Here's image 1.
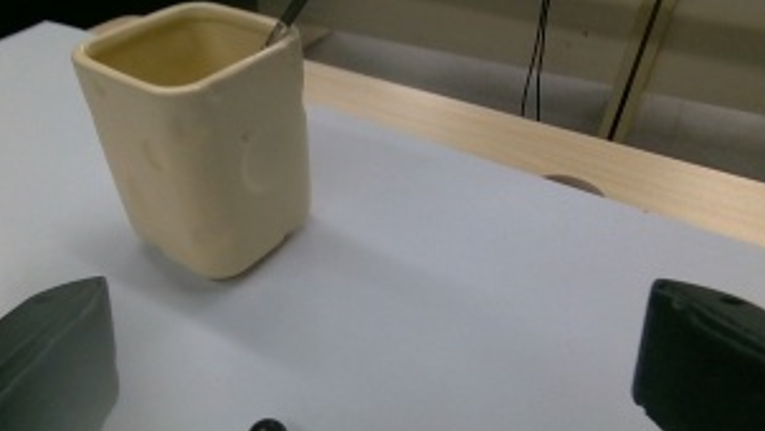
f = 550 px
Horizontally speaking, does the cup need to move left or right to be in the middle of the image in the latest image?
Right
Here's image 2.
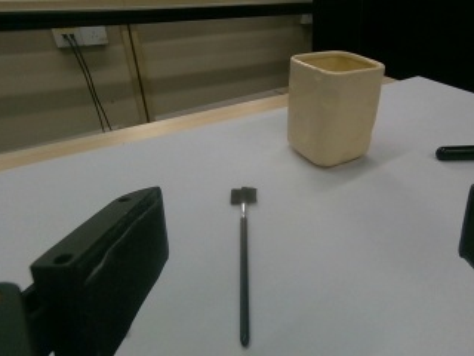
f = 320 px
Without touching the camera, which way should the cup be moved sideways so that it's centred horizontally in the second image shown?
Left
